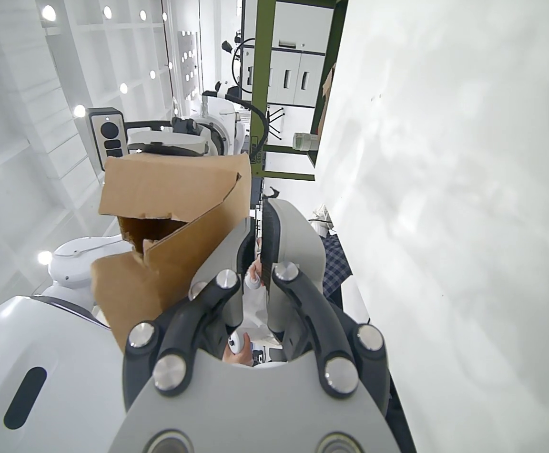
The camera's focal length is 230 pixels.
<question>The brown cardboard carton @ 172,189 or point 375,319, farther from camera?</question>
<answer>Point 375,319</answer>
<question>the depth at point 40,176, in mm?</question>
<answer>3248 mm</answer>
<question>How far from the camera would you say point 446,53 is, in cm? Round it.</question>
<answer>19 cm</answer>
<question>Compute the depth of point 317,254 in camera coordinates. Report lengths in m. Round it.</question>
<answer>0.10 m</answer>
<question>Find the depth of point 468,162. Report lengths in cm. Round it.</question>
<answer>18 cm</answer>
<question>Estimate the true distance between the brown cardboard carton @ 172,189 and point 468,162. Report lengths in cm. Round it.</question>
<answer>22 cm</answer>
